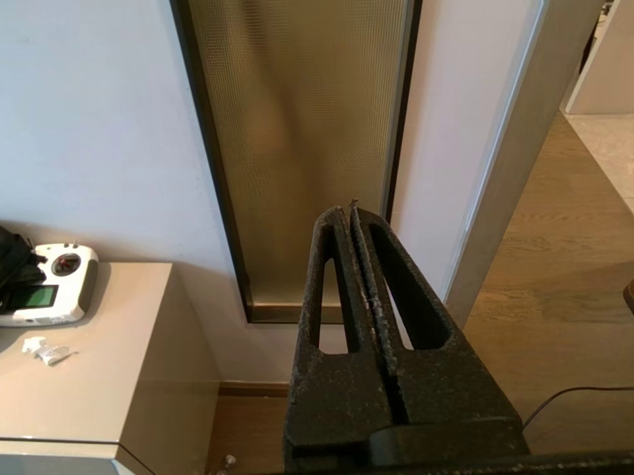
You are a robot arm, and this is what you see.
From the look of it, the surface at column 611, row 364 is 1.4 metres from the camera.
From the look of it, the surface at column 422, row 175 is 0.7 metres from the camera.
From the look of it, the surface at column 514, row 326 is 1.5 metres from the camera.
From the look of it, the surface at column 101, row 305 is 0.8 metres from the camera.
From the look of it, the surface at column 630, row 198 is 2.0 metres from the camera.
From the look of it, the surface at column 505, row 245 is 1.8 metres from the camera.
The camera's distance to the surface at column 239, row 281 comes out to 0.9 metres.
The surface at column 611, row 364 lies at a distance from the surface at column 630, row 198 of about 0.9 metres.
